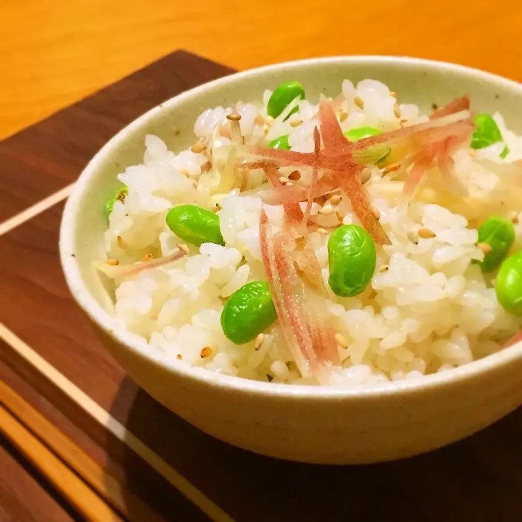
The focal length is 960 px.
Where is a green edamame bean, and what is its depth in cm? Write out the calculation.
Location: (350, 260)
Edge pixels: (348, 297), (353, 224)
Apparent size = √((353 − 348)² + (297 − 224)²) = 73 px
Actual size ≈ 1.5 cm
Distance = focal length × actual size / apparent size = 960 × 1.5 / 73 = 19.7 cm
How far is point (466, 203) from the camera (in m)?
0.22
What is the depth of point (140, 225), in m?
0.23
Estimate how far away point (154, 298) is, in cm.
21.2
